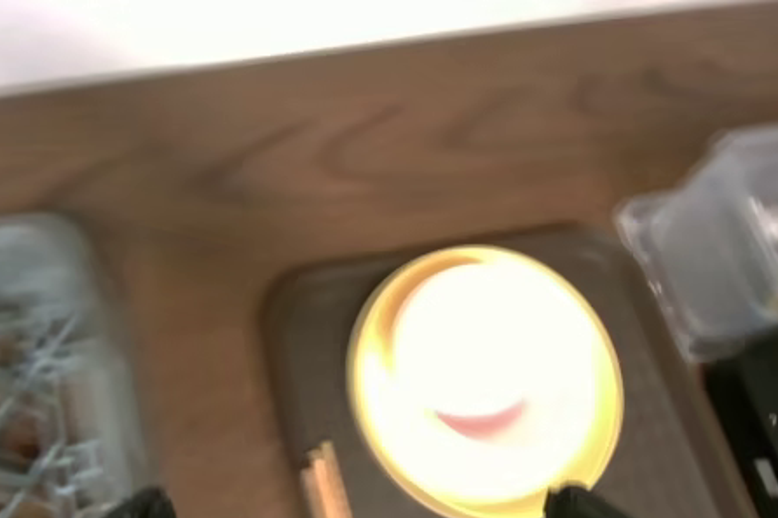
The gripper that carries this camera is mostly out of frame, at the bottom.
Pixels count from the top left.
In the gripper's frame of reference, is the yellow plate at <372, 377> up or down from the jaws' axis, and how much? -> 0.127 metres down
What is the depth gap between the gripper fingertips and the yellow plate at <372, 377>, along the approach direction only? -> around 0.243 metres
